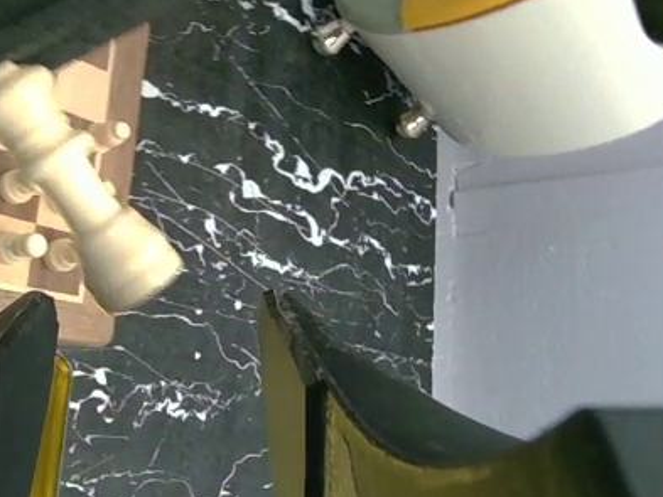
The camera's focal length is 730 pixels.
camera-to-surface at 152,137 distance (cm): 43.1
depth of the surface at 309,354 (cm): 10.4
the surface at 51,49 vs the surface at 97,337 closest: surface at 51,49
the surface at 284,336 camera range (cm): 11.3
